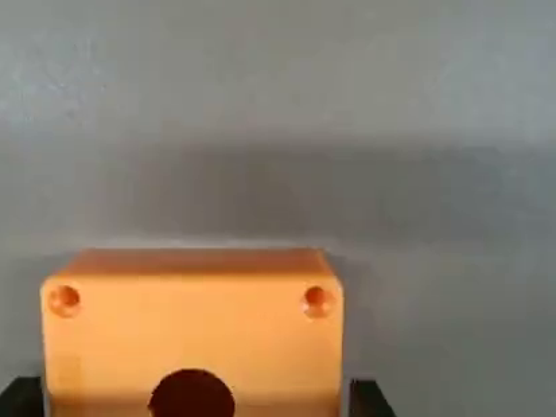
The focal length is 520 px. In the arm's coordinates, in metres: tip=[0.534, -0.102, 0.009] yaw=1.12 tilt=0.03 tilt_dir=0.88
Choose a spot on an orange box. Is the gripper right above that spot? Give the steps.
Orange box: pixel (193, 359)
Where the gripper would land: (199, 387)
Gap right in the image ≈ -0.001 m
Gap up in the image ≈ 0.017 m
Image right, in the arm's axes = (cos(yaw), sin(yaw)) = (cos(1.12), sin(1.12)) = (0.436, 0.900)
Image up, in the arm's axes = (-sin(yaw), cos(yaw)) = (-0.900, 0.436)
Move = gap right × image right + gap up × image up = -0.001 × (0.436, 0.900) + 0.017 × (-0.900, 0.436) = (-0.016, 0.007) m
Target = tip + move = (0.534, -0.102) + (-0.016, 0.007) = (0.518, -0.095) m
Distance to move = √((-0.016)² + 0.007²) = 0.017 m
Lined up (within 0.02 m)? 0.017 < 0.02, so yes
